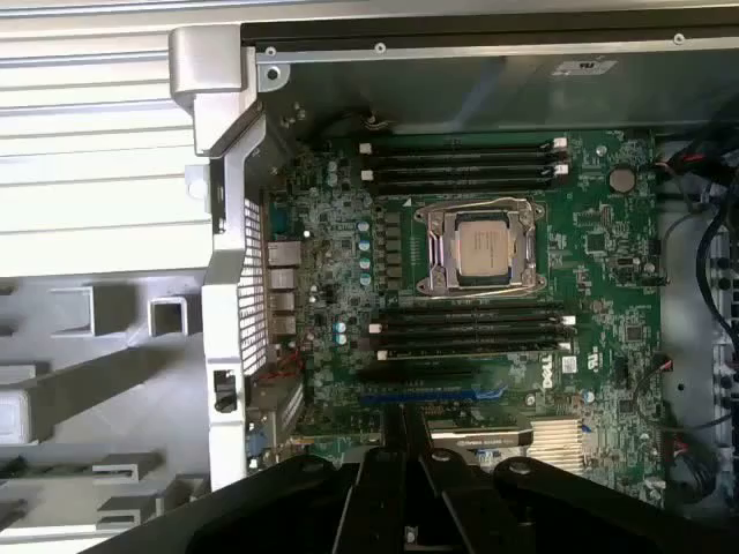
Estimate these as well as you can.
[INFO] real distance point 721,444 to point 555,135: 27.6 centimetres
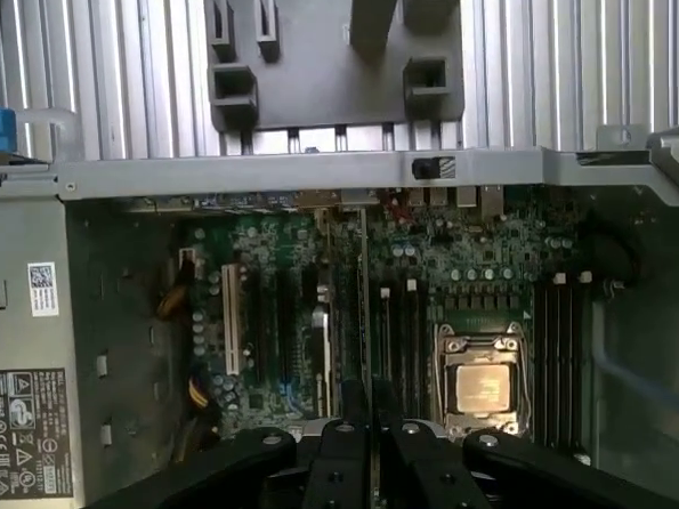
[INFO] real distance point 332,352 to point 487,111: 23.6 centimetres
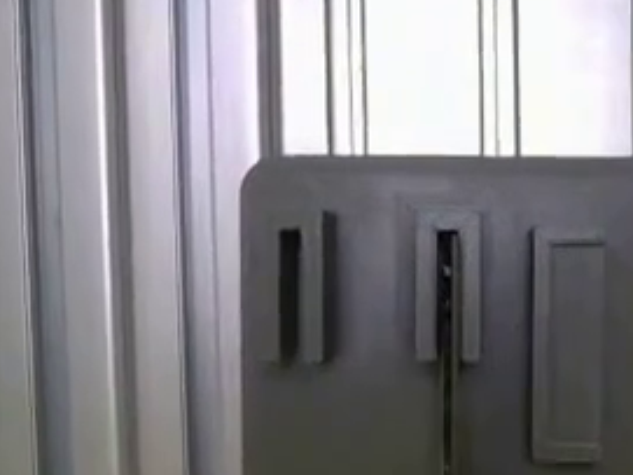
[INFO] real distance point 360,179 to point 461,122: 3.0 centimetres
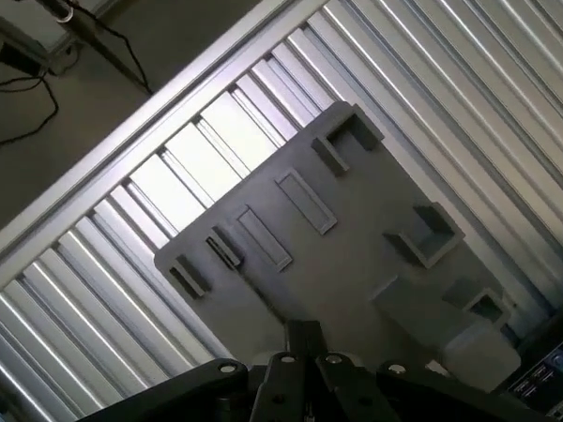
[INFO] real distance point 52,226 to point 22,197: 106.9 centimetres
